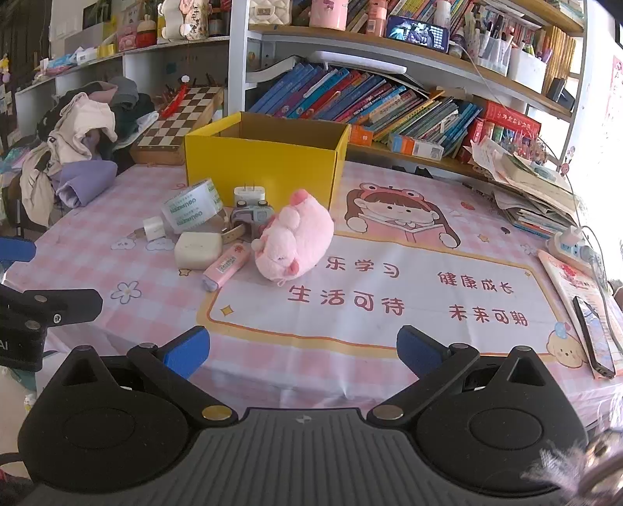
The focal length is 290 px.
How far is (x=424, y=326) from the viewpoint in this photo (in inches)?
11.97

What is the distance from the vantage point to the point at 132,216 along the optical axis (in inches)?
16.92

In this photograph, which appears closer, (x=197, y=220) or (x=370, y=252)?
(x=197, y=220)

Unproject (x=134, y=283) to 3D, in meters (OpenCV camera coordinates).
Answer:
(-0.205, 0.031, 0.315)

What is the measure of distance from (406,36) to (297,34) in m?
0.276

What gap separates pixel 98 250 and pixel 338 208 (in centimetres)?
39.8

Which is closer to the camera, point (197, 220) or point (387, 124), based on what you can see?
point (197, 220)

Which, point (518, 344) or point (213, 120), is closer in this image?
point (518, 344)

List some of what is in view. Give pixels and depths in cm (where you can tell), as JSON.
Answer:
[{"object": "pink plush pig", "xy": [295, 241], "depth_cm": 31.3}, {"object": "clear tape roll", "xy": [192, 206]}, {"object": "pink tube", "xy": [227, 267], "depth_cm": 32.8}, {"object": "power strip", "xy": [572, 245]}, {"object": "white soap-like block", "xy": [197, 250], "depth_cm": 33.3}, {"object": "phone", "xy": [593, 334]}]

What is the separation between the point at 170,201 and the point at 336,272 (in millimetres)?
234

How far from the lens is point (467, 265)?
404 millimetres

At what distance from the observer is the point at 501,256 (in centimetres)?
43.6

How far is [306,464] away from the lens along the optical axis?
0.042 metres

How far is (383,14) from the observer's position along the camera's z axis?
0.492 m

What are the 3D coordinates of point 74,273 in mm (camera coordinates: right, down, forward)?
(-315, 19, 314)

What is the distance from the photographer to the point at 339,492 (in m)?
0.035

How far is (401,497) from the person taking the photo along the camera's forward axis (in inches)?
1.29

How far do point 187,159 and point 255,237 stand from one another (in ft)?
0.605
